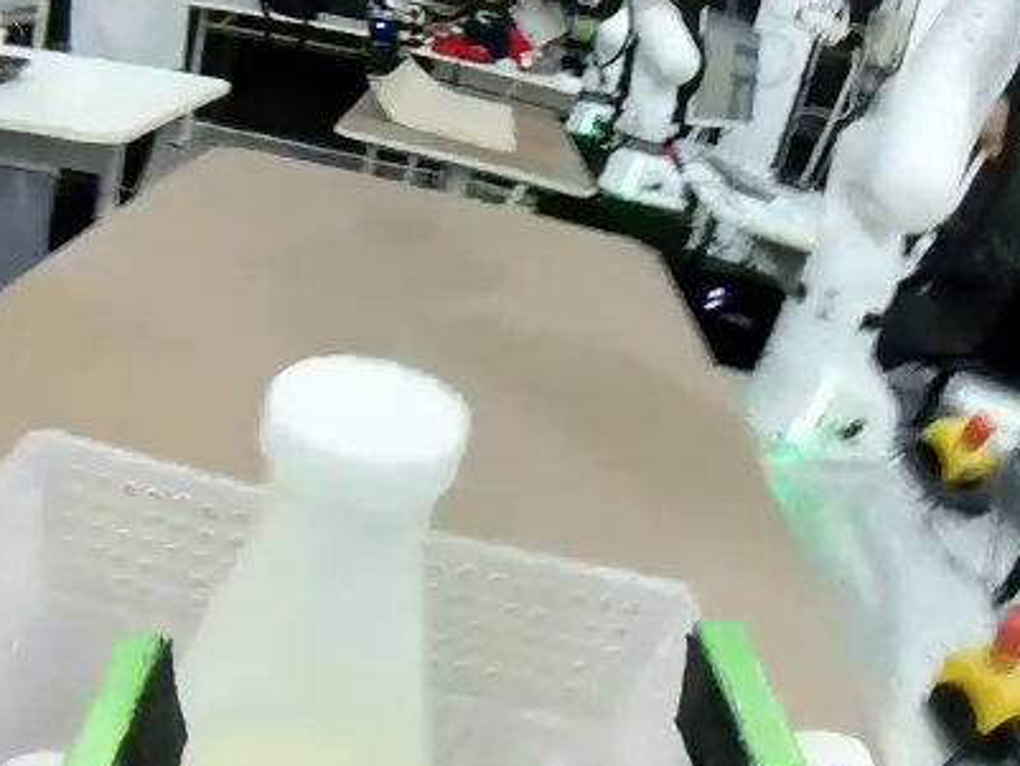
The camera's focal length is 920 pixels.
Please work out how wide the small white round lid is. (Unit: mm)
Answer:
49
